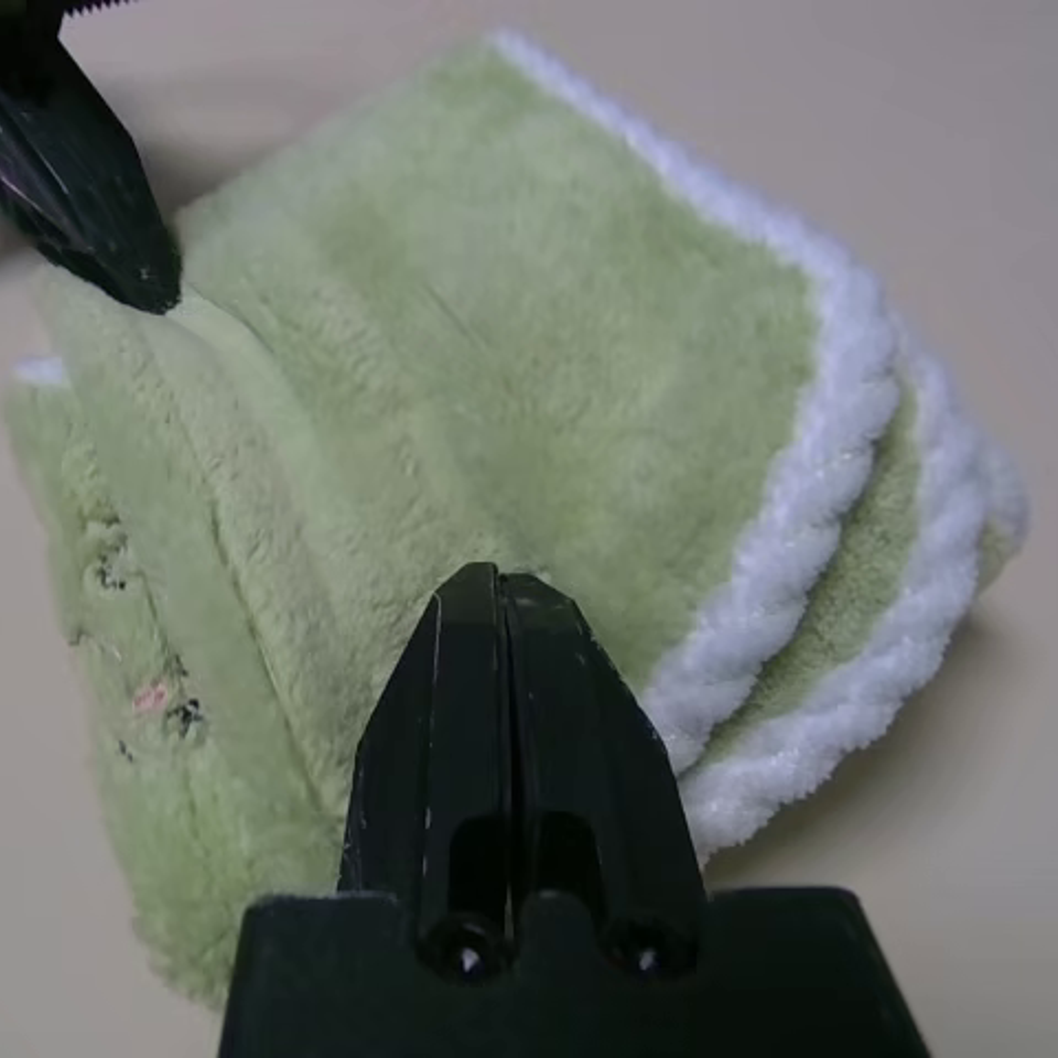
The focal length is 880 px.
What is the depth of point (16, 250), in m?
0.241
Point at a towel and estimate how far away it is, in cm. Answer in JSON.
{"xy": [481, 325], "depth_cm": 15.4}
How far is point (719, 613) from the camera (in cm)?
11.1
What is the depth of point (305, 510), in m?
0.139
